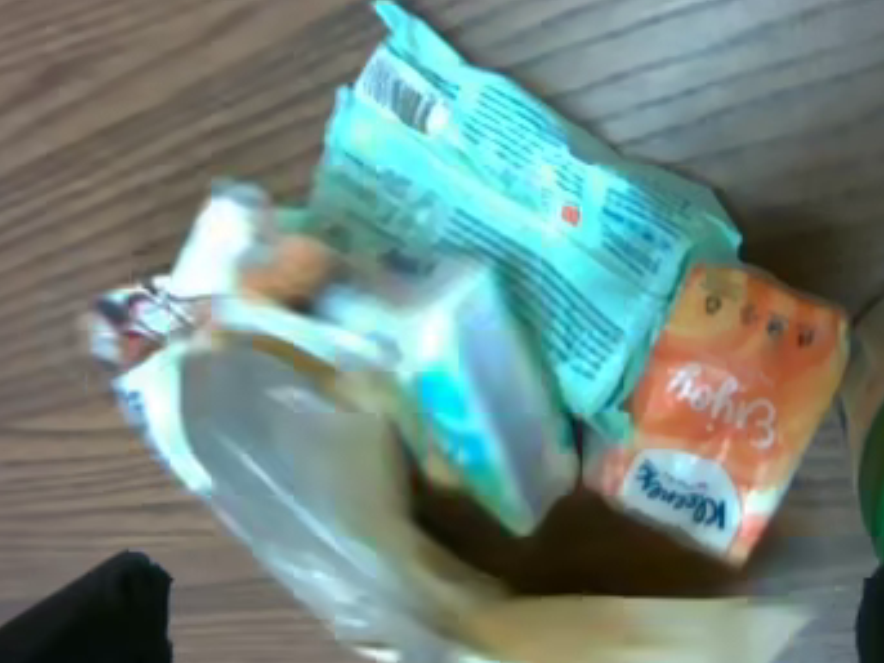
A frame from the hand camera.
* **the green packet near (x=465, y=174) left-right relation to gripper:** left
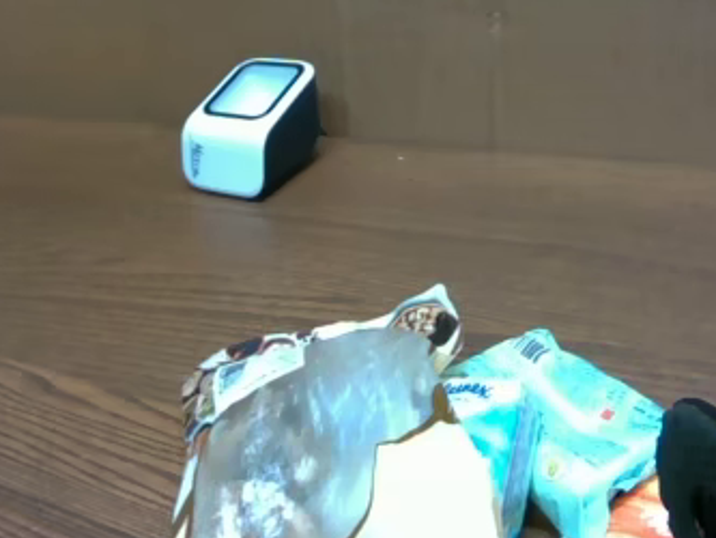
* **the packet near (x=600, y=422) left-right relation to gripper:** right
